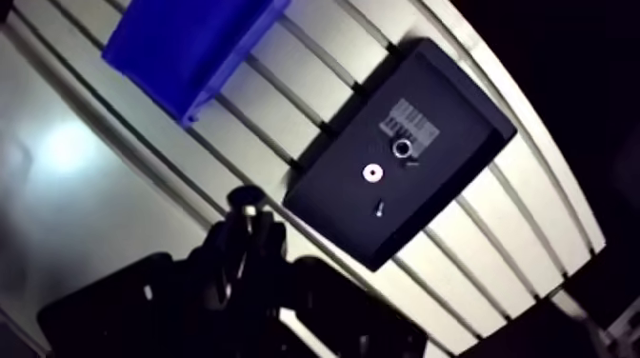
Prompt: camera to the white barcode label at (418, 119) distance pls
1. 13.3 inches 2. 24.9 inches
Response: 1

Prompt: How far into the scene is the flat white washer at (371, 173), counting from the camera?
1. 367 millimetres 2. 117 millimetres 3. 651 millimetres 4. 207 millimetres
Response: 1

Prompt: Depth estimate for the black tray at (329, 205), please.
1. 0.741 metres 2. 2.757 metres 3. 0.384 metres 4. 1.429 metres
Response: 3

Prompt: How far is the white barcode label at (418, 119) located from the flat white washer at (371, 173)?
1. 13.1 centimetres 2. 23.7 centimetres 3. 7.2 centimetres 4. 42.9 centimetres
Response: 3

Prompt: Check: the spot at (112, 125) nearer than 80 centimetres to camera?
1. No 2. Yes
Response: 2

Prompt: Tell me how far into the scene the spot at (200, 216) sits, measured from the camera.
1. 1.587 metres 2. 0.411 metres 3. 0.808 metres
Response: 2

